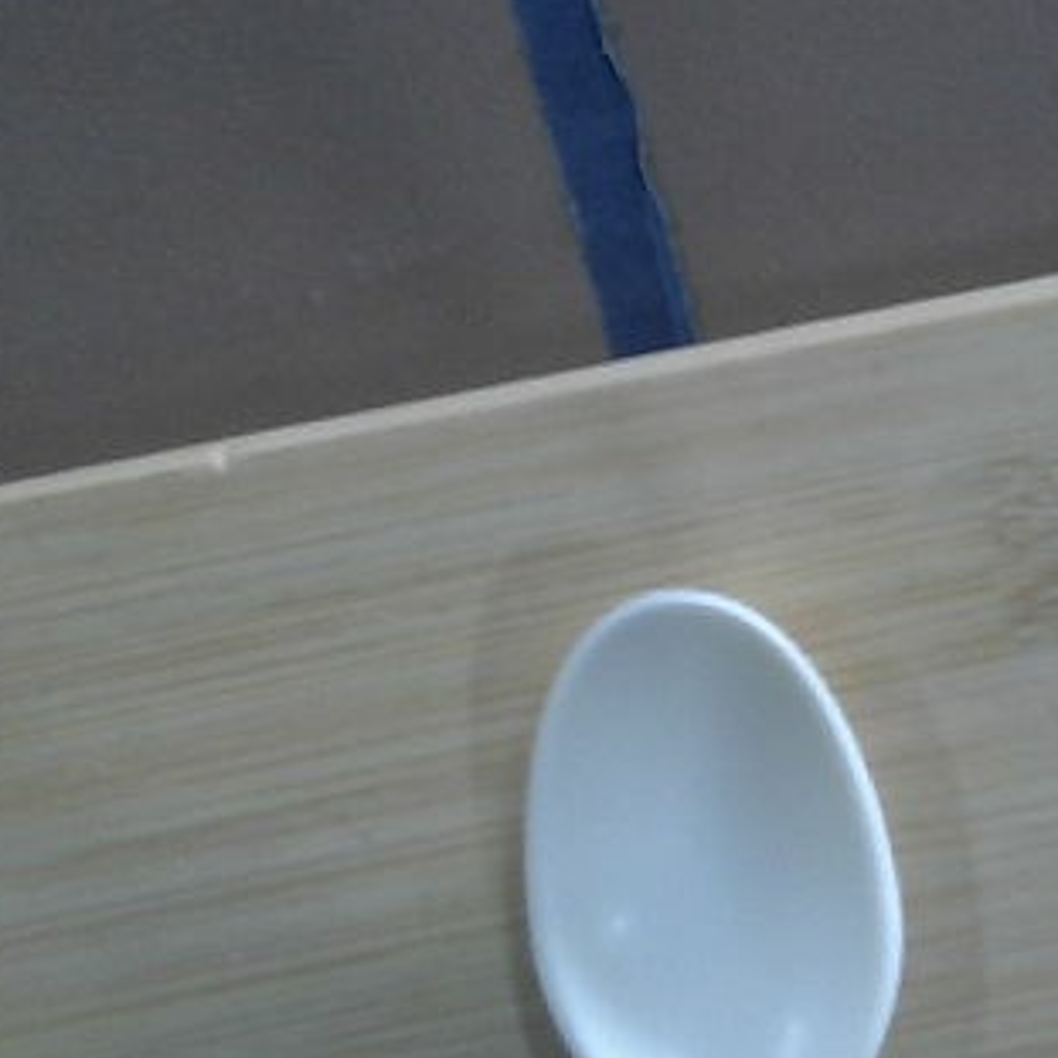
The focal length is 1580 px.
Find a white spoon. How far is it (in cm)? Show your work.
Pixel: (719, 906)
Opposite edges: (533, 956), (903, 926)
Size in the image = √((903 - 533)² + (956 - 926)²) = 371 px
Physical size ≈ 3.4 cm
Depth = focal length · physical size / size in the image = 1580 · 3.4 / 371 = 14.5 cm
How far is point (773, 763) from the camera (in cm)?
14.6
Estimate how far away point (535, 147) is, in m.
0.165
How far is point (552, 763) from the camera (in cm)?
14.7
